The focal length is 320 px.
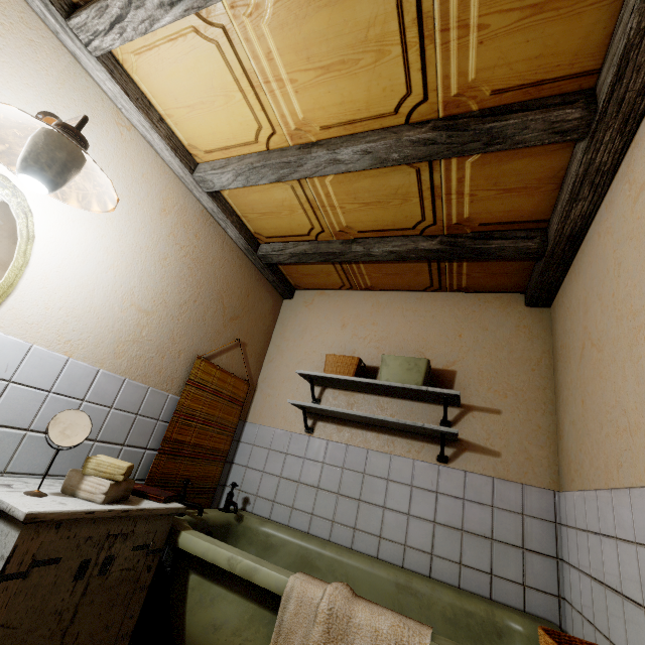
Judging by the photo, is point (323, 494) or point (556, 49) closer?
point (556, 49)

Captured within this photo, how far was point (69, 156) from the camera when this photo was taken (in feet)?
4.25

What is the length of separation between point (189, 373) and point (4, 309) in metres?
1.15

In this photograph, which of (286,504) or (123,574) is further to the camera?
(286,504)

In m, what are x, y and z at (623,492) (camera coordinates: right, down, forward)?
(1.18, 0.66, 1.26)

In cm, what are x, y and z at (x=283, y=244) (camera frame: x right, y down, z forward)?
(-34, -68, 281)

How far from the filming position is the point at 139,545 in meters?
1.56

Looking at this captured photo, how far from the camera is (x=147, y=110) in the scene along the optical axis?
6.12 feet

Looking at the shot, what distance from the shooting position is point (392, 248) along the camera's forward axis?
239 centimetres

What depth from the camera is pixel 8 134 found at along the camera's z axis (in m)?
1.28

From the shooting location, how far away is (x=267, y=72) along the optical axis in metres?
1.58

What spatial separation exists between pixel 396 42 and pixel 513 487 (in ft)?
8.46

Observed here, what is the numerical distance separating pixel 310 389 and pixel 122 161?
2.06 meters

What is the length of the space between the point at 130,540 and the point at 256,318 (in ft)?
6.37

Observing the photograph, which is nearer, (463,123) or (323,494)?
(463,123)

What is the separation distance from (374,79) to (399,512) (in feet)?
8.60

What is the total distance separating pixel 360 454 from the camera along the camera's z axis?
2561 mm

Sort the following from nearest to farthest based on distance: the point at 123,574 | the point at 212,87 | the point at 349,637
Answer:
the point at 349,637 < the point at 123,574 < the point at 212,87

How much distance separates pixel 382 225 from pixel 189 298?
1.51 meters

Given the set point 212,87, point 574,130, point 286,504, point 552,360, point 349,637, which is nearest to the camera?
point 349,637

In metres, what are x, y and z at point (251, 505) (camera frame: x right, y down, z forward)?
(-0.59, 1.52, 2.67)

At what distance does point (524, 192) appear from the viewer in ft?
6.05

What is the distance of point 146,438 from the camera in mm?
2102
